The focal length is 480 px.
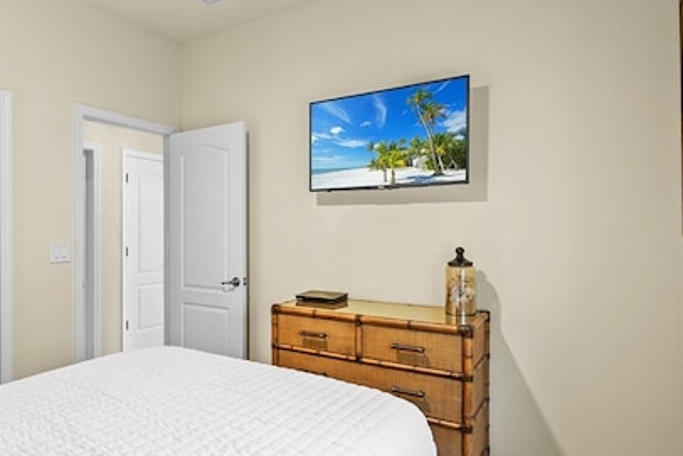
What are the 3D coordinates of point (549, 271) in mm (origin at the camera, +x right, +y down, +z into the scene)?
(1045, 226, 2579)

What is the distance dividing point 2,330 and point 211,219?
1.49 m

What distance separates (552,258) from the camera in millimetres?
2572

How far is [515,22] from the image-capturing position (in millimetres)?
2685

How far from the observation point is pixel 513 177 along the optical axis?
267 centimetres

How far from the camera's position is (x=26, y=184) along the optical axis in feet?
8.94

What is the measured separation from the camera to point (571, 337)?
253 centimetres

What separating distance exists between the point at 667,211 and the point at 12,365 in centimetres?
349

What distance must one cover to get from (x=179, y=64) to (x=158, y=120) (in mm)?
542

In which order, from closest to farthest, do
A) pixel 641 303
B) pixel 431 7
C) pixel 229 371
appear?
pixel 229 371 < pixel 641 303 < pixel 431 7

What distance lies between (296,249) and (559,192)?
5.31 feet

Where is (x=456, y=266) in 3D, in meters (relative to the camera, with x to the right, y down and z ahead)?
(0.57, 0.20, 2.49)

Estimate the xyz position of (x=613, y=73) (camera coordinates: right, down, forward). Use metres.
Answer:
(1.28, -0.74, 2.47)

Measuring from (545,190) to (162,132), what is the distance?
108 inches

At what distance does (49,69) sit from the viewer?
287cm

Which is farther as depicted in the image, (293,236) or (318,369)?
(293,236)

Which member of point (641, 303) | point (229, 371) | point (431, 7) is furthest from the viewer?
point (431, 7)

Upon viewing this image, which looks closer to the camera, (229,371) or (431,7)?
(229,371)

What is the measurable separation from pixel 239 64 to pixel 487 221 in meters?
2.13

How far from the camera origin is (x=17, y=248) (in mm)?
2663

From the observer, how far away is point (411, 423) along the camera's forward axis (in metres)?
1.65

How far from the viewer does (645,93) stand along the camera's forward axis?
2402mm

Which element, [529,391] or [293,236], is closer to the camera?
[529,391]
